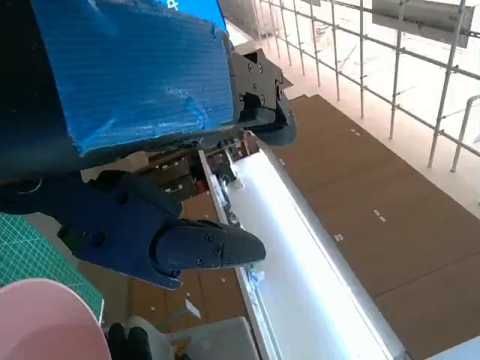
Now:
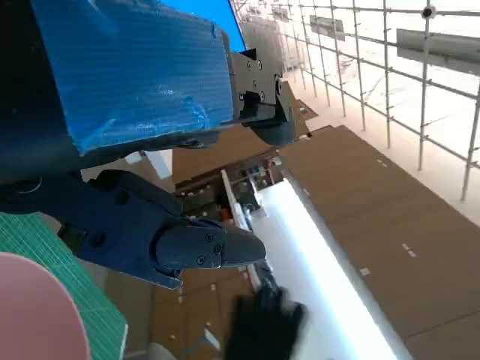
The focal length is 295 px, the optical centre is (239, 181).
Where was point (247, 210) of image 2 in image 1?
[223, 182]
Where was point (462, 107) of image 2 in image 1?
[432, 76]
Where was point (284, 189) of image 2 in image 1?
[260, 160]
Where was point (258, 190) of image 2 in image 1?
[234, 161]
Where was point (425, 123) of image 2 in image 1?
[397, 92]
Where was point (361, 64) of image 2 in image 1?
[337, 31]
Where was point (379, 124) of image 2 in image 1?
[353, 93]
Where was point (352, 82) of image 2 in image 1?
[327, 51]
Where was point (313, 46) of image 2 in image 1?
[288, 11]
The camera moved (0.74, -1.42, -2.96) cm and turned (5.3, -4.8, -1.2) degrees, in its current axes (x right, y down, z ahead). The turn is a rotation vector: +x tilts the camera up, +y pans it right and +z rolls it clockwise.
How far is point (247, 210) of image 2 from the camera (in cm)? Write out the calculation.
Same point in image 1: (223, 182)
Lens distortion: small
Without the rotation = (223, 182) rotated by (-5.3, 4.8, 1.2) degrees = (247, 209)
Shift in y = 209 - 210 = -1 px, too small to triangulate
Depth ≈ 333.9 cm
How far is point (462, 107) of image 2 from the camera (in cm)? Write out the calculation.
Same point in image 1: (432, 76)
Lens distortion: small
Without the rotation = (432, 76) rotated by (-5.3, 4.8, 1.2) degrees = (465, 105)
Shift in x = 465 - 462 = 3 px, too small to triangulate
Depth ≈ 248.7 cm
